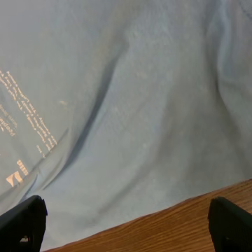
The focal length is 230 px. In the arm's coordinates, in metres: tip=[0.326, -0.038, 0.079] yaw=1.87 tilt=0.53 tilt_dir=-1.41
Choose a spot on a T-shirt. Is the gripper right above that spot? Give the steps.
T-shirt: pixel (150, 92)
Spot straight below the gripper: (188, 136)
Gap right in the image ≈ -0.032 m
Gap up in the image ≈ 0.029 m
Image right, in the arm's axes = (cos(yaw), sin(yaw)) = (cos(1.87), sin(1.87)) = (-0.295, 0.956)
Image up, in the arm's axes = (-sin(yaw), cos(yaw)) = (-0.956, -0.295)
Move = gap right × image right + gap up × image up = -0.032 × (-0.295, 0.956) + 0.029 × (-0.956, -0.295) = (-0.018, -0.039) m
Target = tip + move = (0.326, -0.038) + (-0.018, -0.039) = (0.308, -0.077) m
Distance to move = √((-0.018)² + (-0.039)²) = 0.043 m
Lined up (within 0.02 m)? 0.043 ≥ 0.02, so no
